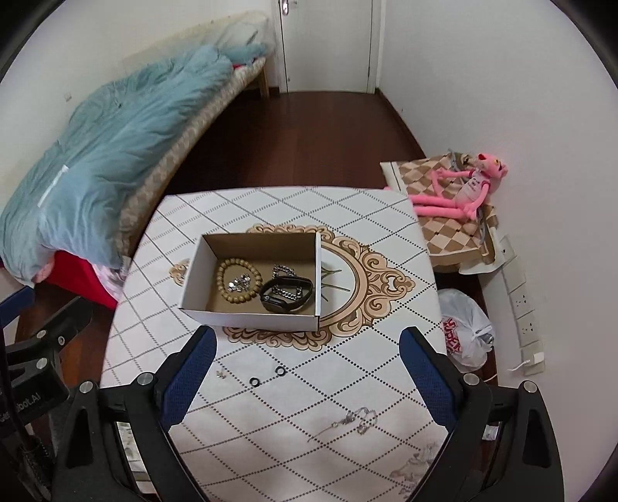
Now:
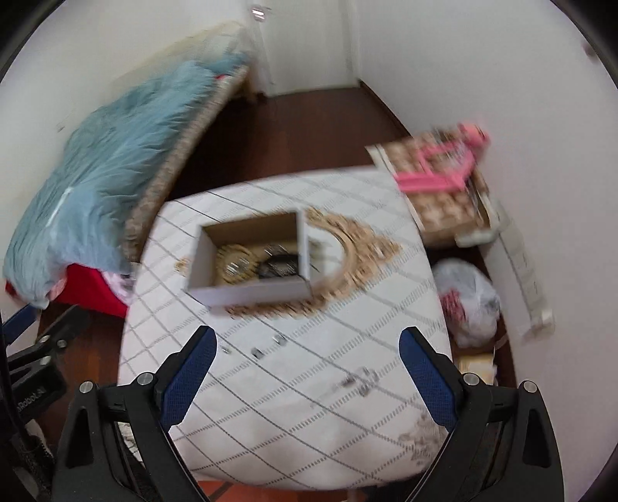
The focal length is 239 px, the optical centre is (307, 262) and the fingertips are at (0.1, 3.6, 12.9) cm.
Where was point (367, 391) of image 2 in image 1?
[364, 429]
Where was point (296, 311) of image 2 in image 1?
[300, 341]
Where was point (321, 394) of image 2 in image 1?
[318, 429]
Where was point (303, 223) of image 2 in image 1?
[316, 247]
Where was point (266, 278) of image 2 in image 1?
[270, 303]
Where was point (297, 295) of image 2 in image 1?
[302, 327]
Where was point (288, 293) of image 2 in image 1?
[293, 323]
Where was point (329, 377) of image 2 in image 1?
[328, 413]
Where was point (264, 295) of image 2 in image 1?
[266, 322]
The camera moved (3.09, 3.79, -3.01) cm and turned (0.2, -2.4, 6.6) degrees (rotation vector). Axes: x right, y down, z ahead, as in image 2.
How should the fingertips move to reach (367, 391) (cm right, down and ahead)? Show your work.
Same point in image 1: (364, 429)
Lens distortion: too large to triangulate
Depth by eye ≈ 27.1 cm
Right of the camera ≈ 7.8 cm
Down from the camera ≈ 16.8 cm
From the fingertips = (right, down, depth) − fingertips = (7.8, 16.8, 27.1) − (0.1, 3.6, 12.9) = (7.7, 13.2, 14.2) cm
Is that point where the fingertips would close? no
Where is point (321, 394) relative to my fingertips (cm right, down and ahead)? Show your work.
Same point in image 1: (318, 429)
Lens distortion: too large to triangulate
Depth by eye ≈ 27.8 cm
Right of the camera ≈ 1.8 cm
Down from the camera ≈ 17.2 cm
From the fingertips = (right, down, depth) − fingertips = (1.8, 17.2, 27.8) − (0.1, 3.6, 12.9) = (1.7, 13.6, 14.9) cm
Is that point where the fingertips would close? no
